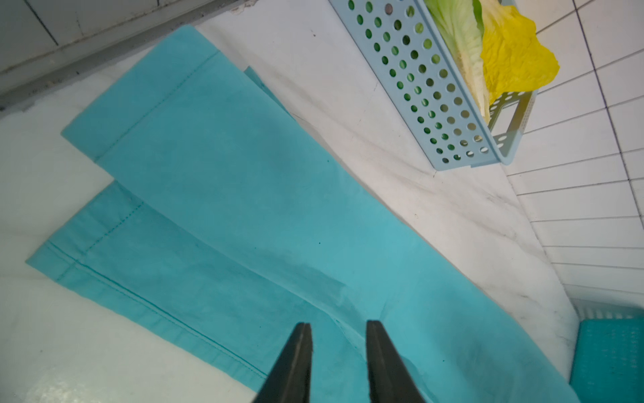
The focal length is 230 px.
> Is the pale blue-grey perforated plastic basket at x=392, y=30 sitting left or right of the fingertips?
Right, no doubt.
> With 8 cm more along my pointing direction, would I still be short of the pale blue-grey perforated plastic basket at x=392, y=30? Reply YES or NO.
YES.
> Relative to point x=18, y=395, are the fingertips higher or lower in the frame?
The fingertips are higher in the frame.
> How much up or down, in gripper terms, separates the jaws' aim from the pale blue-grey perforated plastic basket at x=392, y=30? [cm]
Just 12.9 cm up.
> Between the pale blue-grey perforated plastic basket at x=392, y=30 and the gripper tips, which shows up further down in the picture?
The gripper tips are further down in the picture.
